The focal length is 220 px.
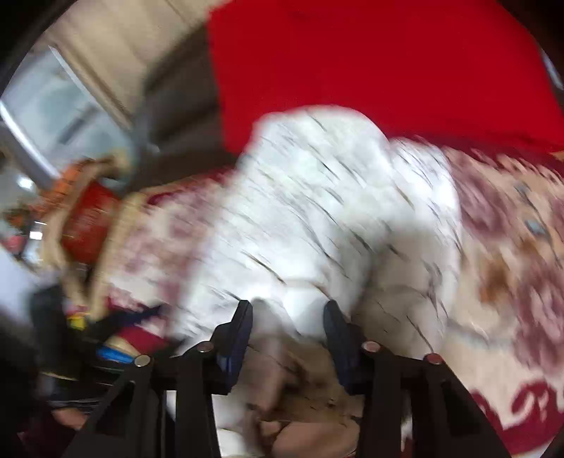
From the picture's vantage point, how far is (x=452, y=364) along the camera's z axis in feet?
0.375

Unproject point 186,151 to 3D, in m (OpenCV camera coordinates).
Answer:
(-0.290, -0.280, 0.541)

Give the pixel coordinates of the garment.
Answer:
[317, 211]

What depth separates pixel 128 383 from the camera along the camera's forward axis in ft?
0.165

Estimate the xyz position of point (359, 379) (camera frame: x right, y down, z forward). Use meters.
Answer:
(0.027, 0.048, 0.064)

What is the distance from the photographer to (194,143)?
20.29 inches

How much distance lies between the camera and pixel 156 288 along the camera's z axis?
35.6 centimetres

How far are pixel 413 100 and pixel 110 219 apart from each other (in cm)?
98.7

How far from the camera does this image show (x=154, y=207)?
597 mm

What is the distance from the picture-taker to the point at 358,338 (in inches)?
3.25

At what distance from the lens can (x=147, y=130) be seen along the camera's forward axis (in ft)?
2.102

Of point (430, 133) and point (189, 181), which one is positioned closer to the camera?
point (430, 133)

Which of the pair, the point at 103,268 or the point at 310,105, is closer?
the point at 310,105

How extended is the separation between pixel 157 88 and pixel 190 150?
347 millimetres

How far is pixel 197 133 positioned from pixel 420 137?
21.19 inches

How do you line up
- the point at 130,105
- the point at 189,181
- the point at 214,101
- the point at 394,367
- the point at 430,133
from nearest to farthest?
the point at 394,367
the point at 430,133
the point at 214,101
the point at 189,181
the point at 130,105

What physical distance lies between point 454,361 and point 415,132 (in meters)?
0.360

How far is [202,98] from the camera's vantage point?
465 millimetres
